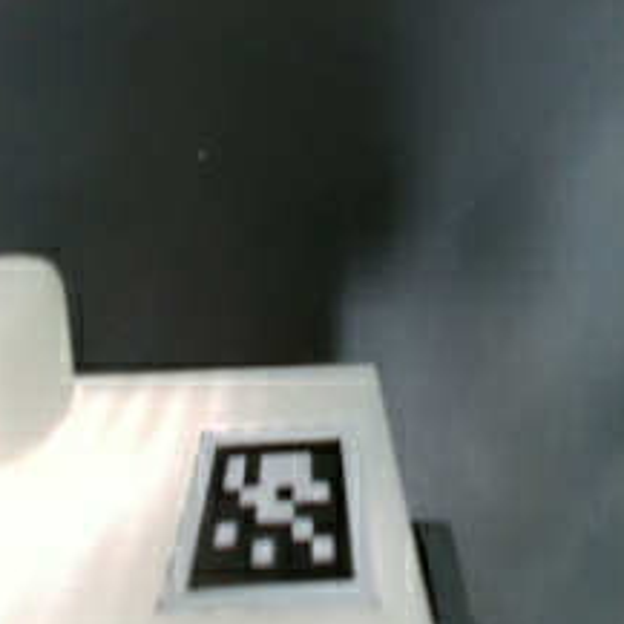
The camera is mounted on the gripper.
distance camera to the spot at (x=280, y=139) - 0.10 meters
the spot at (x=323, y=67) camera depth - 0.10 meters
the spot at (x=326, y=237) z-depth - 0.10 meters
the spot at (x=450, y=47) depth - 0.10 meters
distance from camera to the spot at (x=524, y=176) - 0.10 meters
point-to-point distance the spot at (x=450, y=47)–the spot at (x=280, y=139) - 0.04 meters
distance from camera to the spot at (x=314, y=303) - 0.11 meters
